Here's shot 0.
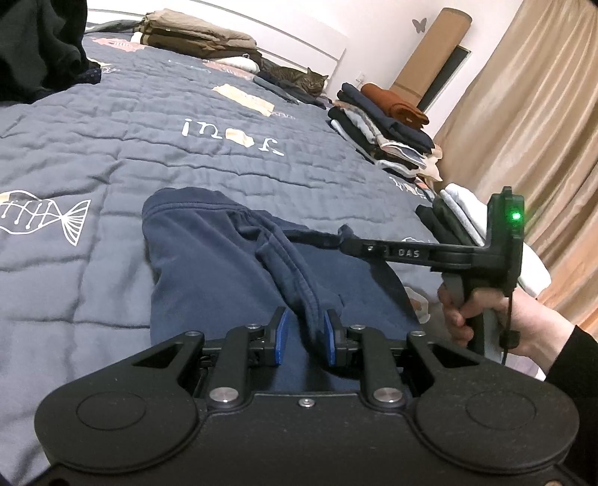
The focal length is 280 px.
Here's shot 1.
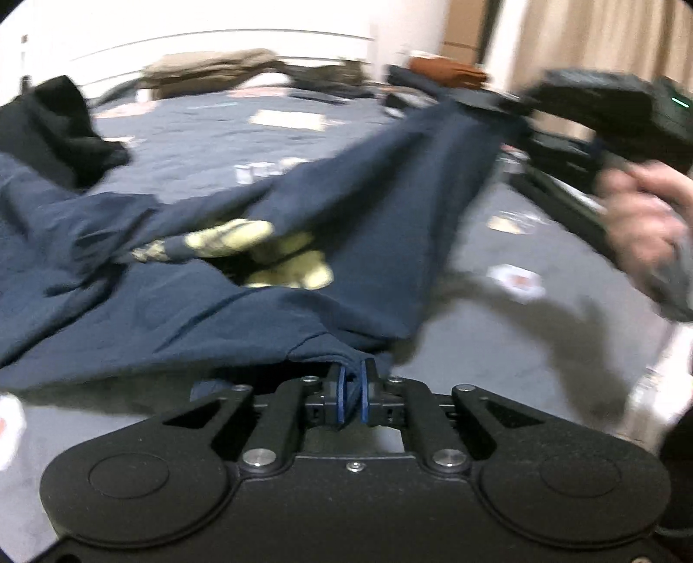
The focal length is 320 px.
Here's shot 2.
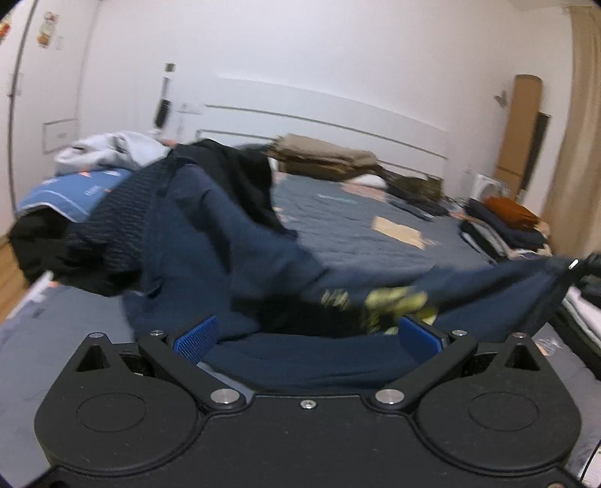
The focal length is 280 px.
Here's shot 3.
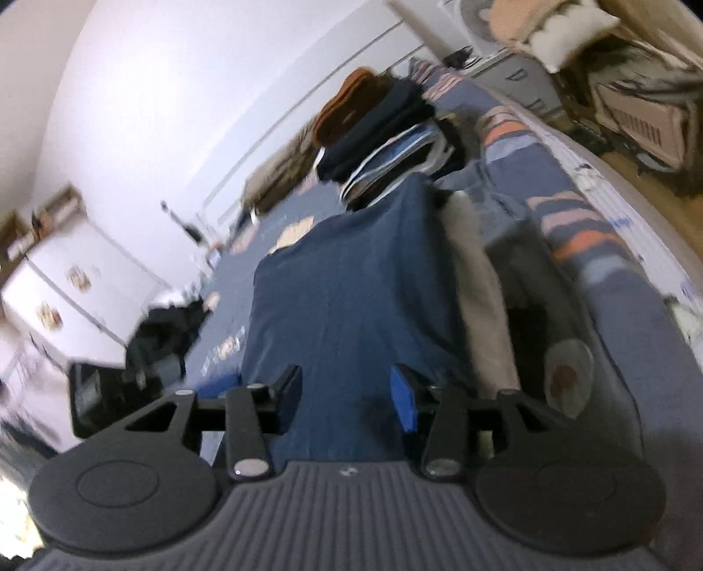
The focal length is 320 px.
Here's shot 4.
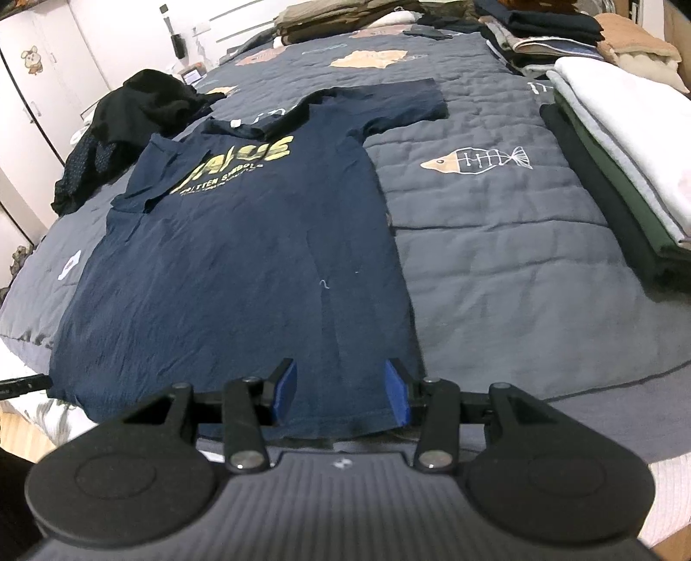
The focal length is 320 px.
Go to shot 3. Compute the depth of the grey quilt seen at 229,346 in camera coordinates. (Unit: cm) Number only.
77.6
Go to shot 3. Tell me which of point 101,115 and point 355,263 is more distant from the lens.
point 101,115
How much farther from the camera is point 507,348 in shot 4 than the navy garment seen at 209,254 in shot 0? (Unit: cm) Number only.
4.2
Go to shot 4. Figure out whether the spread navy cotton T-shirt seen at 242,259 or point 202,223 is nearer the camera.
spread navy cotton T-shirt seen at 242,259
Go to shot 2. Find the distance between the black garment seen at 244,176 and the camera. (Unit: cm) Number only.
58.6
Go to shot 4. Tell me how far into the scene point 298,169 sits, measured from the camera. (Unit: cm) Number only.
41.0
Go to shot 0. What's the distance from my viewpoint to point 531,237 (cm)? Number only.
111.3
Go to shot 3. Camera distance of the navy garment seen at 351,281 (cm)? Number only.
24.6
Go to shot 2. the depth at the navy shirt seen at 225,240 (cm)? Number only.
44.3
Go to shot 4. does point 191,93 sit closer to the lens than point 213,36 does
yes
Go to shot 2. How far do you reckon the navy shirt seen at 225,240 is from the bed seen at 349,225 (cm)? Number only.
58.5
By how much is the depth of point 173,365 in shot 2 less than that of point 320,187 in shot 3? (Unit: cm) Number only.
110.7
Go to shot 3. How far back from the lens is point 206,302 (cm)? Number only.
139.4
